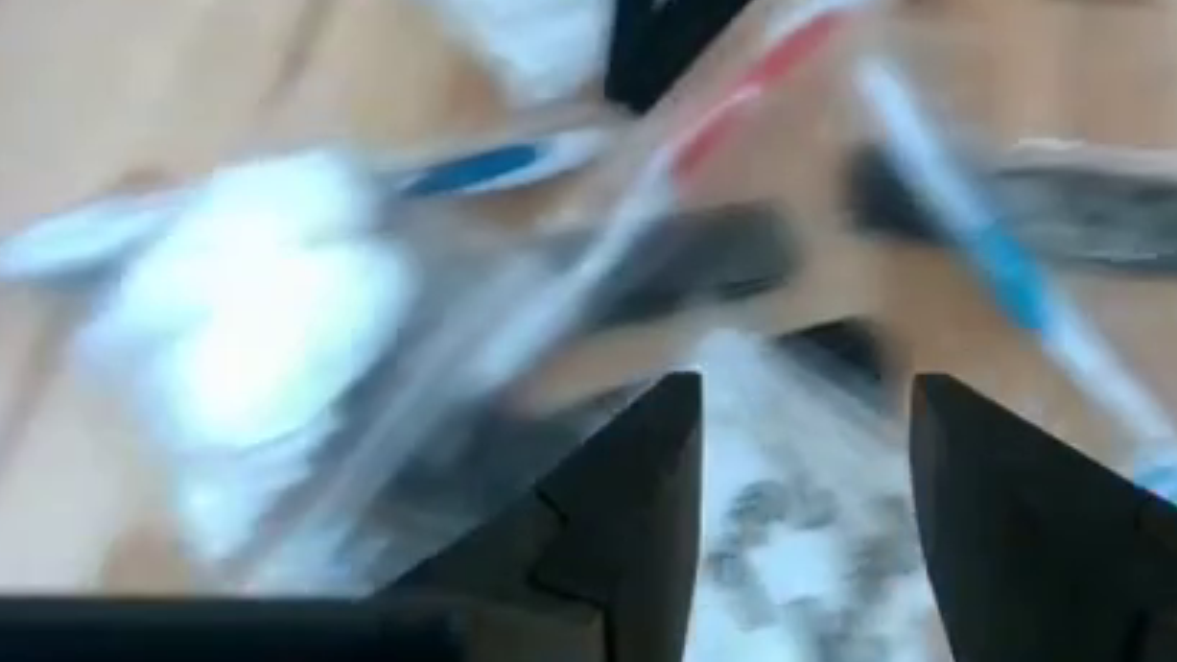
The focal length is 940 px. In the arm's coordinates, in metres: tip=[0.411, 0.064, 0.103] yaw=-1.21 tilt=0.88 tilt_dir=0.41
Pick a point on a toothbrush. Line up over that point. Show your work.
Toothbrush: pixel (1169, 467)
Going straight down, the gripper lands at: (801, 558)
Offset right in the picture: about 0.086 m
Offset up in the picture: about 0.025 m
Picture right, in the arm's axes = (cos(yaw), sin(yaw)) = (cos(-1.21), sin(-1.21)) = (0.353, -0.936)
Picture up, in the arm's axes = (-sin(yaw), cos(yaw)) = (0.936, 0.353)
Move = offset right * picture right + offset up * picture up = 0.086 * (0.353, -0.936) + 0.025 * (0.936, 0.353) = (0.054, -0.072) m
New position = tip + move = (0.411, 0.064) + (0.054, -0.072) = (0.465, -0.008) m
Distance to move = sqrt(0.054^2 + (-0.072)^2) = 0.090 m
Lined up to begin with (within 0.02 m)? 0.090 >= 0.02, so no
